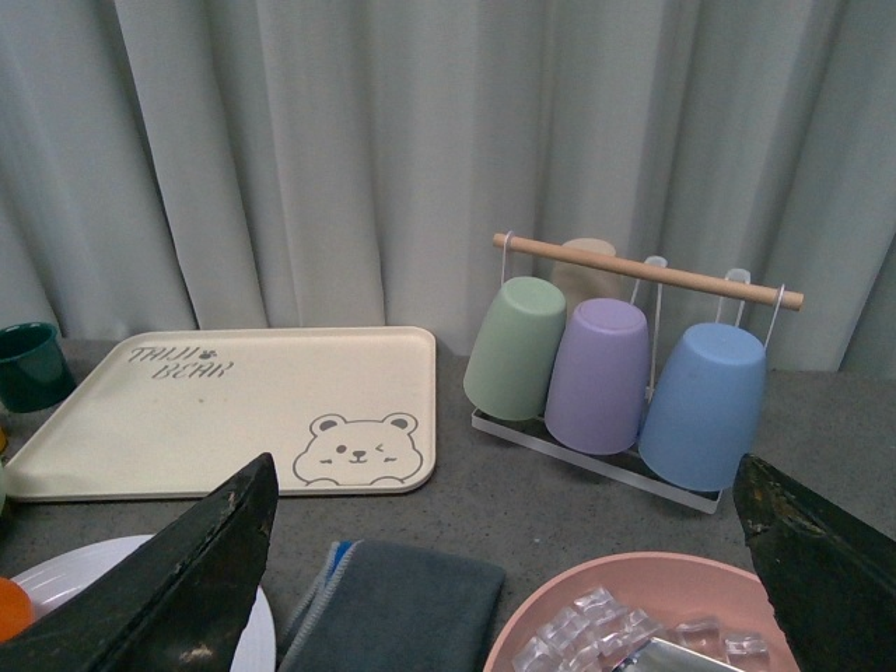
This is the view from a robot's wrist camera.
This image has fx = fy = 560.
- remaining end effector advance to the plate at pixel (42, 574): 17.1 cm
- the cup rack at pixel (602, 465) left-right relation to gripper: right
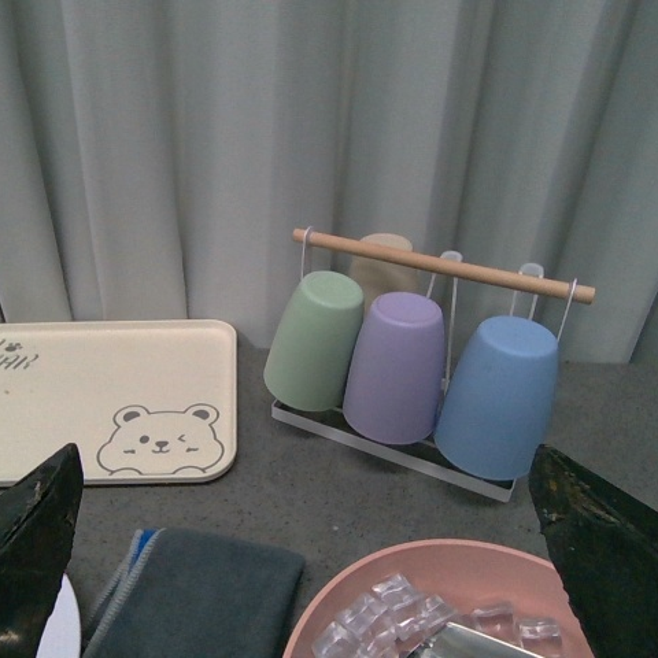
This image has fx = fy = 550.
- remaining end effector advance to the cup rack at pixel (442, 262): 36.6 cm
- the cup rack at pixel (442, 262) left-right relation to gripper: right
